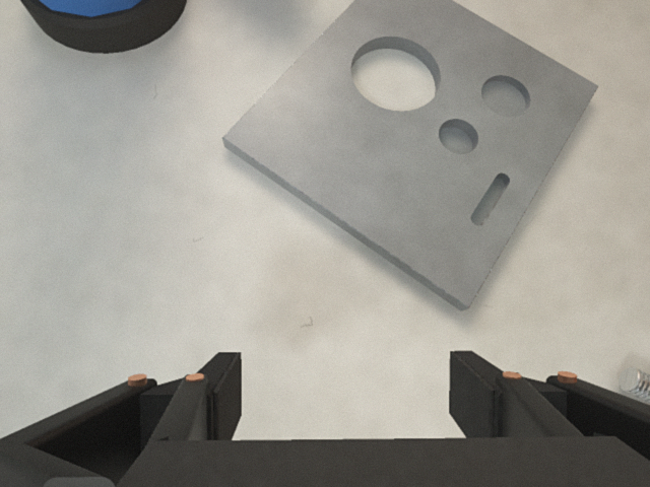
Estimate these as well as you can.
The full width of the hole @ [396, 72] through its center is 5.2 centimeters.
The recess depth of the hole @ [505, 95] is 0.5 centimeters.
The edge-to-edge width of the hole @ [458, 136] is 2.2 centimeters.
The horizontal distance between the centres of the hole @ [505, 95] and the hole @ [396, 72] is 6.4 centimeters.
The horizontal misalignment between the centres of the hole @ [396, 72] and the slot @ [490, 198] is 8.9 centimeters.
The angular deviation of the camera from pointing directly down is 19 degrees.
